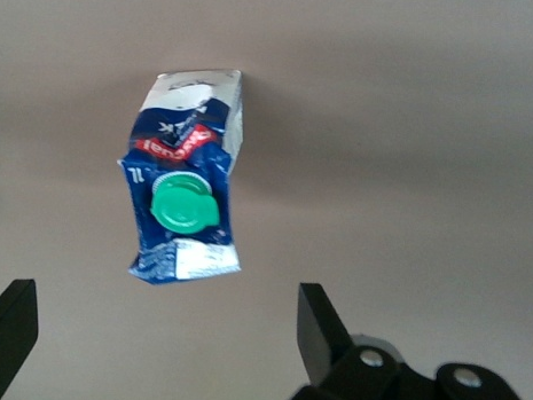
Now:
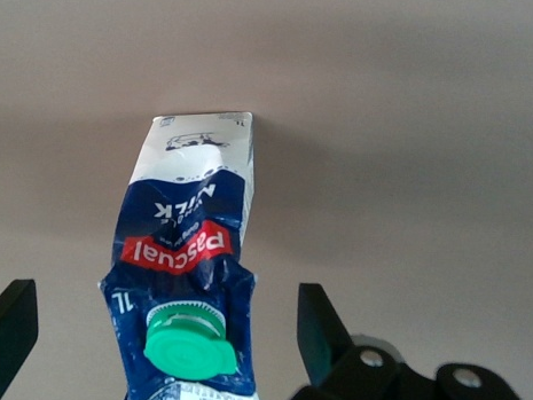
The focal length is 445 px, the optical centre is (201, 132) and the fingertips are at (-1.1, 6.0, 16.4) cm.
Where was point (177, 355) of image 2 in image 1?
[175, 211]
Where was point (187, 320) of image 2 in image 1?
[183, 183]
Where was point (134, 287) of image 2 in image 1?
[144, 162]
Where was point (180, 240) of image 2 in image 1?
[178, 141]
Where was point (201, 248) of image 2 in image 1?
[194, 141]
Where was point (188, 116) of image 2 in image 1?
[187, 72]
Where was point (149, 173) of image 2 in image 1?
[155, 104]
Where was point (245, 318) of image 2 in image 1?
[224, 184]
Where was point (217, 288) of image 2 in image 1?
[204, 164]
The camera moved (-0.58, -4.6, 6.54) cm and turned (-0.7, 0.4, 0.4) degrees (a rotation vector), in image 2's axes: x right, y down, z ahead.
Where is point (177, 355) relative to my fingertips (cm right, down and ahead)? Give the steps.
In image 1: (175, 211)
Lens distortion: small
Without the rotation = (175, 211) rotated by (0.7, -0.4, -0.4) degrees = (172, 206)
Shift in y = 206 - 355 = -149 px
Pixels from centre = 206 - 132 = 74 px
Depth = (focal length · move down - pixels from centre · move ahead) / shift = (445 · (-4.6) - 74 · 6.54) / (-149) = (-2047 - 483.96) / (-149) = -2530.96 / (-149) = 17.0 cm
Right of the camera = (x - centre x) · depth / focal length = (177 - 201) · 17.0 / 445 = -0.9 cm
Down from the camera = (y - centre y) · depth / focal length = (355 - 132) · 17.0 / 445 = 8.5 cm
Offset = (right, down, depth) - fingertips = (-0.9, 8.5, 17.0) - (-1.1, 6.0, 16.4) = (0.2, 2.5, 0.6) cm
Would closing now pinch that exact spot? no
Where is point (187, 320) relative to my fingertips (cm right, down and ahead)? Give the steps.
In image 1: (183, 183)
Lens distortion: small
Without the rotation = (183, 183) rotated by (0.7, -0.4, -0.4) degrees = (180, 178)
Shift in y = 178 - 320 = -142 px
Pixels from centre = 178 - 132 = 46 px
Depth = (focal length · move down - pixels from centre · move ahead) / shift = (445 · (-4.6) - 46 · 6.54) / (-142) = (-2047 - 300.84) / (-142) = -2347.84 / (-142) = 16.5 cm
Right of the camera = (x - centre x) · depth / focal length = (187 - 201) · 16.5 / 445 = -0.5 cm
Down from the camera = (y - centre y) · depth / focal length = (320 - 132) · 16.5 / 445 = 7.0 cm
Offset = (right, down, depth) - fingertips = (-0.5, 7.0, 16.5) - (-1.1, 6.0, 16.4) = (0.6, 1.0, 0.1) cm
Would closing now pinch that exact spot? maybe
